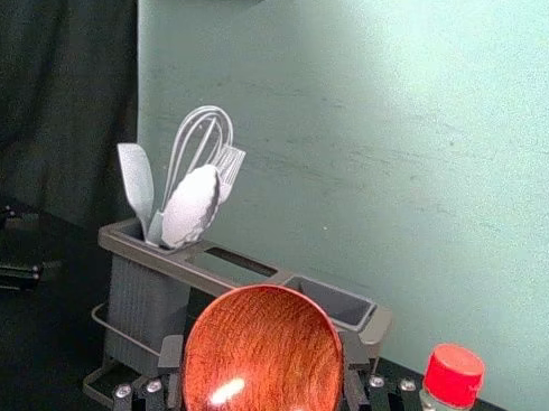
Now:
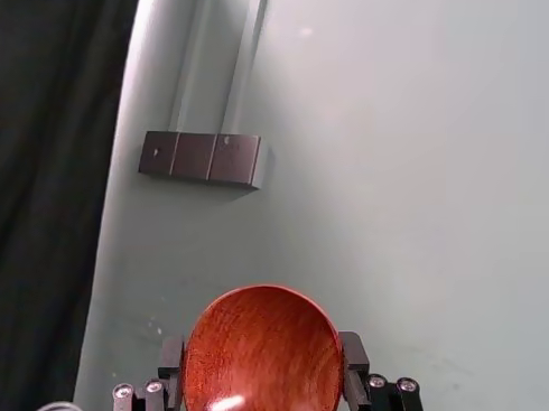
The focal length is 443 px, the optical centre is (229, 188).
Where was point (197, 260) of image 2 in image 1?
[230, 61]
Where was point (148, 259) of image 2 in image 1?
[183, 65]
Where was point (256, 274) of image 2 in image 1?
[285, 69]
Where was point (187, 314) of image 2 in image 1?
[224, 109]
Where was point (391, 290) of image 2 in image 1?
[405, 71]
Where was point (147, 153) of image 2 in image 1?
out of view
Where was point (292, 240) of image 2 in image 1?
[318, 34]
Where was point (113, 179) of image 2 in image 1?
out of view
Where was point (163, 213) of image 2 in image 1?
[193, 20]
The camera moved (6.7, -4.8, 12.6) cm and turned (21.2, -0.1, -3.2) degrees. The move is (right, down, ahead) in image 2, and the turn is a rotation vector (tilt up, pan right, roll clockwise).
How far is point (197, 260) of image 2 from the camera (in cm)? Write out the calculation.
In image 1: (230, 61)
Lens distortion: small
Corrected for the turn = (230, 61) rotated by (-21.2, 0.1, 3.2) degrees = (233, 229)
Shift in x = 233 − 197 = 36 px
Pixels from centre = 233 − 229 = 4 px
Depth = (focal length × move right − pixels from centre × move ahead) / shift = (443 × 6.7 − 4 × 12.6) / 36 = (2968.1 − 50.4) / 36 = 2917.7 / 36 = 81.0 cm
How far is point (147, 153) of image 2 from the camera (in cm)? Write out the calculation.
In image 1: out of view, so can't triangulate
Estimated depth ≈ 87.9 cm
